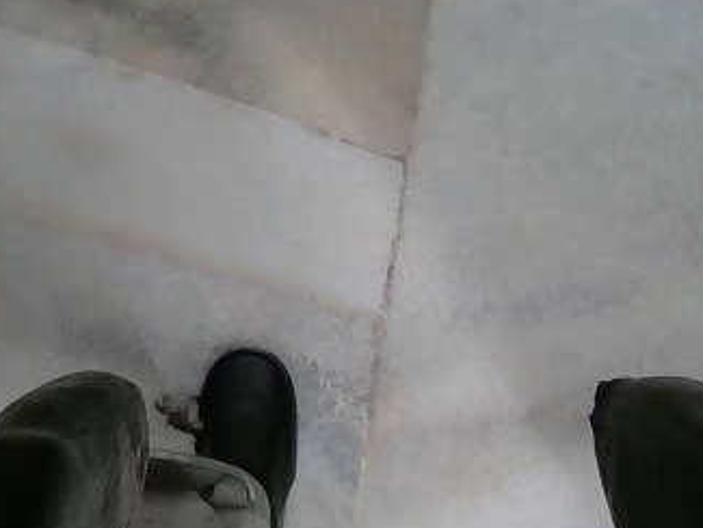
what is distance between the surface at (479, 143) and the surface at (381, 306)
In centimeters, please.
The distance from the surface at (479, 143) to the surface at (381, 306) is 13.6 cm.

Quick one: depth of the surface at (14, 243) in centimeters?
The depth of the surface at (14, 243) is 61.8 cm.

How far is it from the surface at (550, 371) over to the surface at (582, 286) in centimeters?
The straight-line distance between the surface at (550, 371) and the surface at (582, 286) is 6.6 cm.

Judging from the image, how far is the surface at (409, 111) from the surface at (310, 221) in centimeters?
A string stretched from the surface at (409, 111) to the surface at (310, 221) would measure 10.6 cm.

